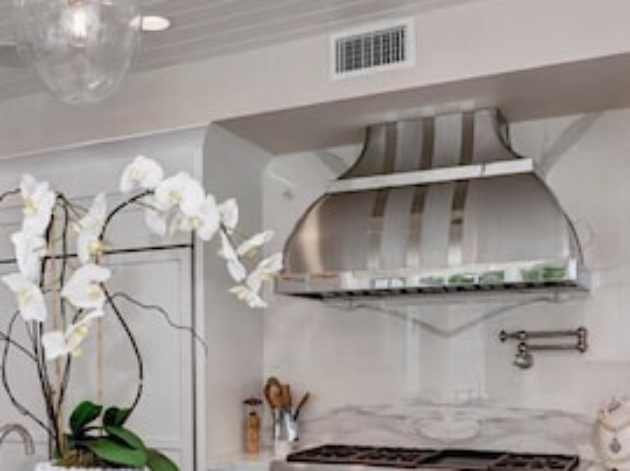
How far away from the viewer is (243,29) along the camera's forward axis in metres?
3.30

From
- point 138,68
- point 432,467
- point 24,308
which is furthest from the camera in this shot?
point 138,68

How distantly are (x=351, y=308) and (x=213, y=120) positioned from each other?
1.07m

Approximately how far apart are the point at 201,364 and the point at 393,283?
90 centimetres

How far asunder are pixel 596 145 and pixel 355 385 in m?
1.45

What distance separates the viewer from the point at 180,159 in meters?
3.65

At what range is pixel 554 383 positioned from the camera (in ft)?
11.5

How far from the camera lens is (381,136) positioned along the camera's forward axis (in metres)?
3.65

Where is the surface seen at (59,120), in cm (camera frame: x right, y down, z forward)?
(-117, -51, 386)

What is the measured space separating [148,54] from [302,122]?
2.24ft

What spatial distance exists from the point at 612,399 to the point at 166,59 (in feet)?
7.49

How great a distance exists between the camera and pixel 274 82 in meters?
3.44

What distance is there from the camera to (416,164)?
3543mm

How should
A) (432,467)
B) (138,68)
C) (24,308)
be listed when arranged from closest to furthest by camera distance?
(24,308) < (432,467) < (138,68)

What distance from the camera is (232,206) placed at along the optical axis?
1.46 m

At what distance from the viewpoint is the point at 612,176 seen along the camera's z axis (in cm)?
354

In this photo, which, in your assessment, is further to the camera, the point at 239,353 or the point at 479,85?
the point at 239,353

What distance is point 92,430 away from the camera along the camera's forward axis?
4.83 ft

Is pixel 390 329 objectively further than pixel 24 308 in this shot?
Yes

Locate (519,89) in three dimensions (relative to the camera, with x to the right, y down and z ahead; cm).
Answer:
(75, -52, 326)

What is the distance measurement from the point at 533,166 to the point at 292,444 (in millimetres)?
1577

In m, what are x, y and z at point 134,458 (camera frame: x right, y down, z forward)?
(-0.32, 0.39, 1.41)

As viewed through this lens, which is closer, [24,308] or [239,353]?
[24,308]
